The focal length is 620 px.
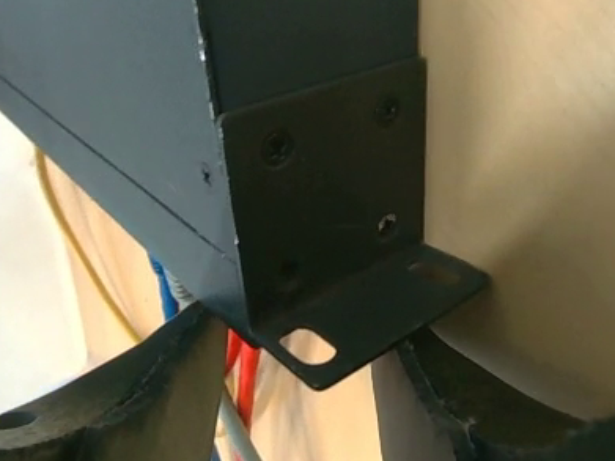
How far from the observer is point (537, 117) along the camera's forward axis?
98 millimetres

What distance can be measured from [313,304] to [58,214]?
0.360 metres

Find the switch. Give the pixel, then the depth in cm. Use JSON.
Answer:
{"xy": [49, 33], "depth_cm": 14.0}

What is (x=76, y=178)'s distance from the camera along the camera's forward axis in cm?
17.0

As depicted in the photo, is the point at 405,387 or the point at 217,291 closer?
the point at 405,387

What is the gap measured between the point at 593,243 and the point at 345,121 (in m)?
0.045

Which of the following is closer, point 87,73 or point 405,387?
point 405,387

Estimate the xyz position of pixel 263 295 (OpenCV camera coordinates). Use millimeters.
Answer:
(-8, 11, 109)

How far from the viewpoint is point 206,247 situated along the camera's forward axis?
0.114 m

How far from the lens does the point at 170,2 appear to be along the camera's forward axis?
0.089 m

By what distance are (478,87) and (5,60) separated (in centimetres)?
14.4

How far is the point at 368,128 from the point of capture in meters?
0.110

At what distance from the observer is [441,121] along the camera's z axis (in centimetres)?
11.5

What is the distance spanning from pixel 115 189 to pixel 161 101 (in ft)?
0.152

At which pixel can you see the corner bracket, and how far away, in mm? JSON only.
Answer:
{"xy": [332, 206], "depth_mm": 112}

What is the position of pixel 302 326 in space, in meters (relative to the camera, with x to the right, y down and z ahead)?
(-0.001, 0.017, 0.110)

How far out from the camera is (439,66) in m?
0.111

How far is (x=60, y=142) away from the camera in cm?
16.8

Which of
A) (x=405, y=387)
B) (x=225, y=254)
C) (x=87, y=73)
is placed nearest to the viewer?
(x=405, y=387)
